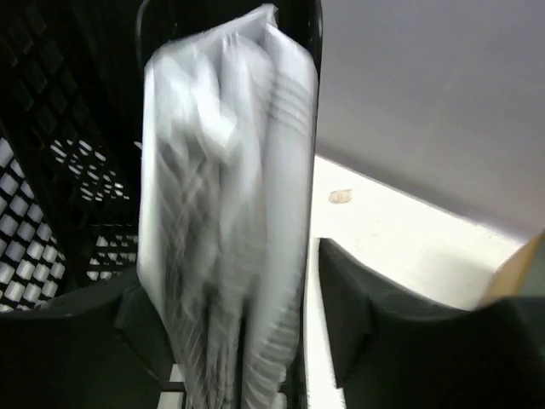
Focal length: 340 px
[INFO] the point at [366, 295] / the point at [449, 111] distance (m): 0.35
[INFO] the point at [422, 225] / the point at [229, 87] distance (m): 0.38
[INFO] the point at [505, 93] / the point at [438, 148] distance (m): 0.09
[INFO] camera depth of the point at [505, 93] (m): 0.31
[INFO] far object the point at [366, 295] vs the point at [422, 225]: point at [422, 225]
